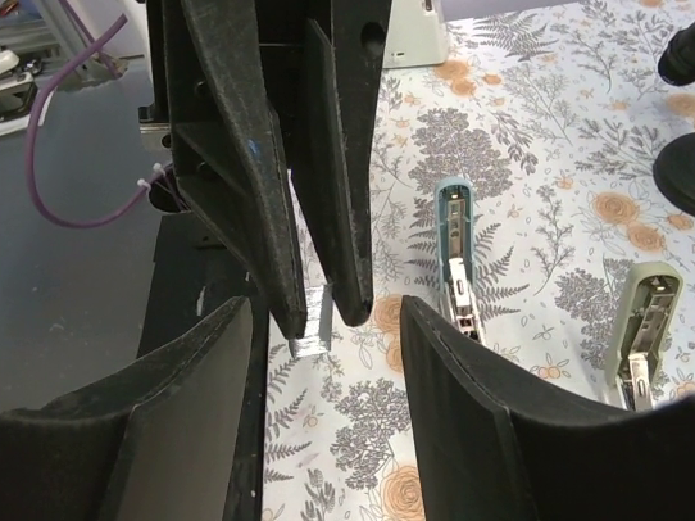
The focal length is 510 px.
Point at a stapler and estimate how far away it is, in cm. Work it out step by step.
Pixel: (644, 320)
Endpoints: (614, 327), (662, 340)
Span in the image = sqrt((662 - 614)**2 + (340 - 327)**2) = 50 px
True span ~ 3.3 cm
Depth = focal length * true span / span in the image = 510 * 3.3 / 50 = 33.7 cm
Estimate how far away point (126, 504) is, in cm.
6.2
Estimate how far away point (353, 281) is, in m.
0.136
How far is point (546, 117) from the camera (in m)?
0.568
